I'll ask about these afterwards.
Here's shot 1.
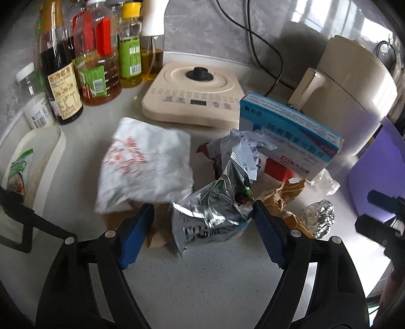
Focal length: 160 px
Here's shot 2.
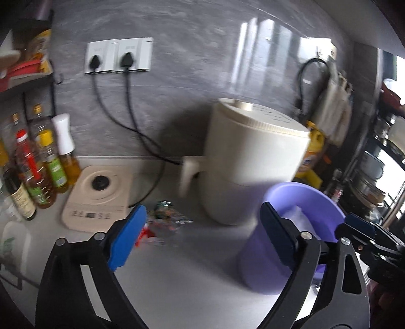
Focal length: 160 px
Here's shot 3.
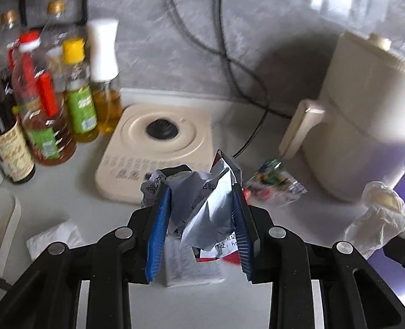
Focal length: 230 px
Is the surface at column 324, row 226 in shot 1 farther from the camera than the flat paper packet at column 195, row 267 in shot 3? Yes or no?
No.
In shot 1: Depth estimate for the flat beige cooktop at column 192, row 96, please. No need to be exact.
9 inches.
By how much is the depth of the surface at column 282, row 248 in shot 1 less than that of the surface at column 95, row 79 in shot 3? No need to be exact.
11 inches.
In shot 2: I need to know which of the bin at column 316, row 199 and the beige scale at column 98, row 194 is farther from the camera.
The beige scale.
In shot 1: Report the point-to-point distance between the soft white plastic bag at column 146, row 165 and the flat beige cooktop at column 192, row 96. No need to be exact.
6 inches.
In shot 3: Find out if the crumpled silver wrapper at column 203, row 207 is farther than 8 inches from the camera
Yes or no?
No.
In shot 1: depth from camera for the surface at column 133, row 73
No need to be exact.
10 inches.
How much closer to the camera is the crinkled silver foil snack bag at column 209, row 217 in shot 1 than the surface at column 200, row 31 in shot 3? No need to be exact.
10 inches.
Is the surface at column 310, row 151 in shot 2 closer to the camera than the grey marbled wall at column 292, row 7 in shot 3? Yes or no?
No.
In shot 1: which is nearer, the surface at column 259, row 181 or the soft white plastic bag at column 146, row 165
The soft white plastic bag at column 146, row 165.
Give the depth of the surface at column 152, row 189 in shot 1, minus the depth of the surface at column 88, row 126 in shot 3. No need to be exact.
-10 inches.
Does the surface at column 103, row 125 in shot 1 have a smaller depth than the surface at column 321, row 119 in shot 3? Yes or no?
Yes.
